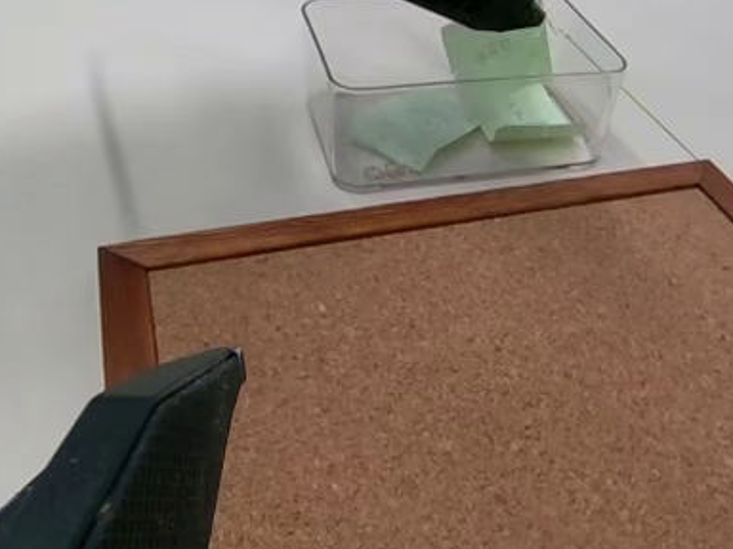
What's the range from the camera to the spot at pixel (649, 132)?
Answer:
Around 0.379 meters.
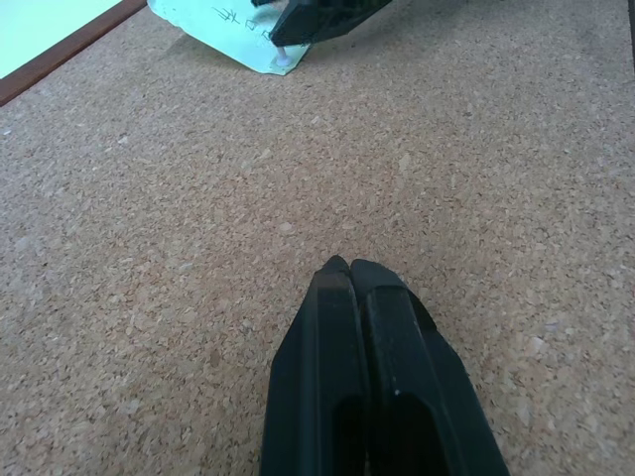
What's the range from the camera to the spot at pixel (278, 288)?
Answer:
Around 0.108 meters.
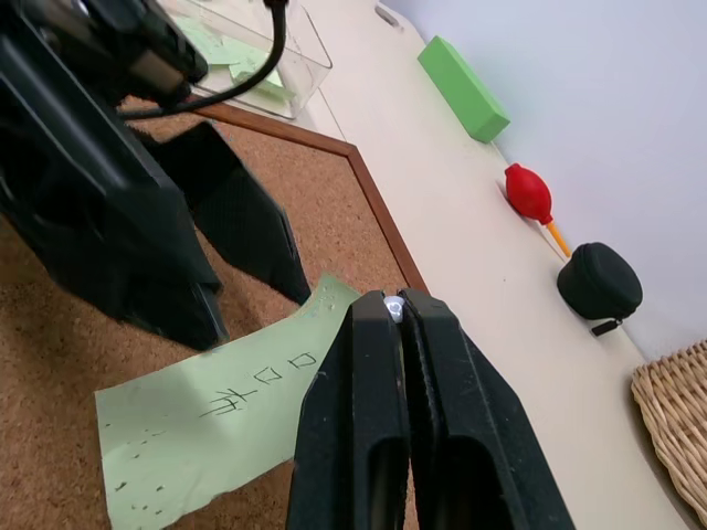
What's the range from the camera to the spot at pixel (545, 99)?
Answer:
Around 0.579 meters.
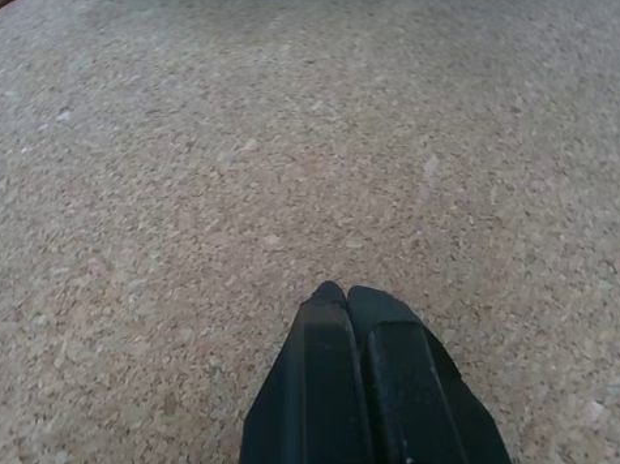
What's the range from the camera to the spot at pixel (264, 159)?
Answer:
Around 0.140 meters.
